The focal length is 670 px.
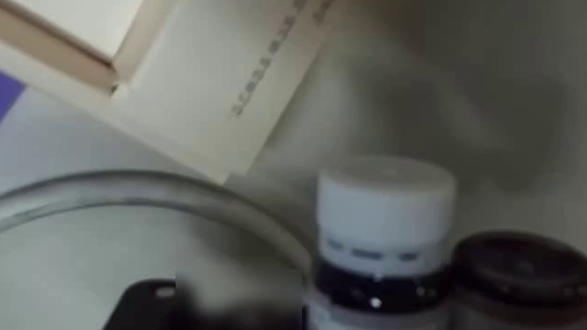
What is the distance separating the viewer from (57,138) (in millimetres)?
175

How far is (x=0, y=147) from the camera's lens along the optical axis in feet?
0.562

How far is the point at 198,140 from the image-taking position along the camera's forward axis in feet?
0.519

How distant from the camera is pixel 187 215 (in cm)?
19.4

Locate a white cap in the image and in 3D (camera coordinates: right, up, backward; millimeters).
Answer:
(388, 215), at (15, -8, -108)

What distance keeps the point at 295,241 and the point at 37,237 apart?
0.075 m

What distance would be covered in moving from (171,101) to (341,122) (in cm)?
6.5

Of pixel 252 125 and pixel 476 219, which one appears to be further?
pixel 476 219

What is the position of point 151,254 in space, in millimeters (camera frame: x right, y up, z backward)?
(-42, -26, -193)

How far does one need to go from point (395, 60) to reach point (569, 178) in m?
0.084

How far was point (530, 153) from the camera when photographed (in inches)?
8.97

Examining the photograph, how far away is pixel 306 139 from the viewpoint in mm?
201

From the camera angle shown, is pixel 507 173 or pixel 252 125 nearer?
pixel 252 125

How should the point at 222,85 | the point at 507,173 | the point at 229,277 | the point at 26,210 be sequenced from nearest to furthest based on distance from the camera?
the point at 222,85 → the point at 26,210 → the point at 229,277 → the point at 507,173

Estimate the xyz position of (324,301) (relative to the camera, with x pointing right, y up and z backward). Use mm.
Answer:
(5, -23, -113)

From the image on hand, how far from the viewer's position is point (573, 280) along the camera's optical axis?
113 millimetres

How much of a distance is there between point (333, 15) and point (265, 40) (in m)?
0.017

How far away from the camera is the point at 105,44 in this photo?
16.7 centimetres
